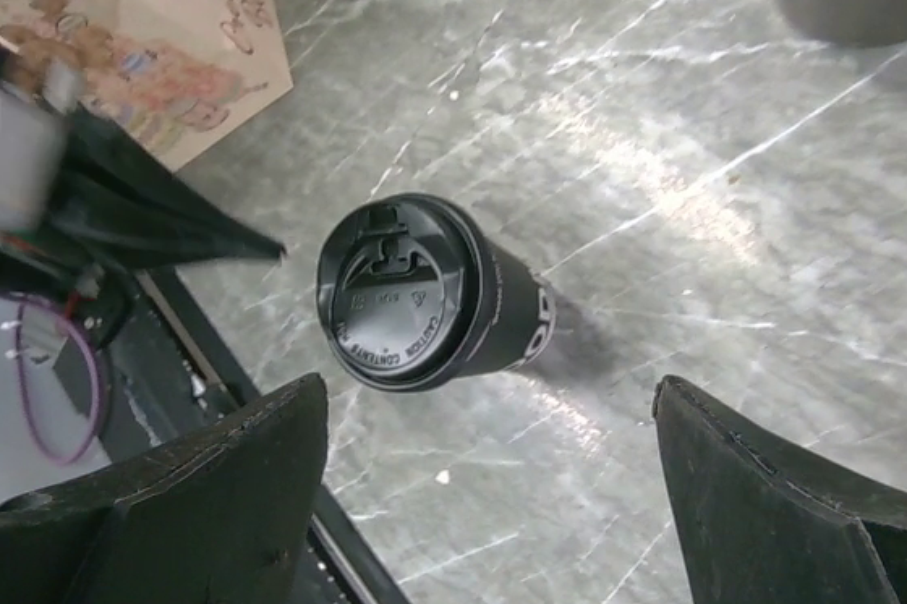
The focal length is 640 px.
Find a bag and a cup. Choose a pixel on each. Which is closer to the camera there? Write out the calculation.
Bag: pixel (162, 13), depth ≈ 40.1 cm
Cup: pixel (425, 305), depth ≈ 26.8 cm
Depths: 26.8 < 40.1
Answer: cup
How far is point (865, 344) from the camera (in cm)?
29.5
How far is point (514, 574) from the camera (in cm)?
36.1
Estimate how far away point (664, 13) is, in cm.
35.8
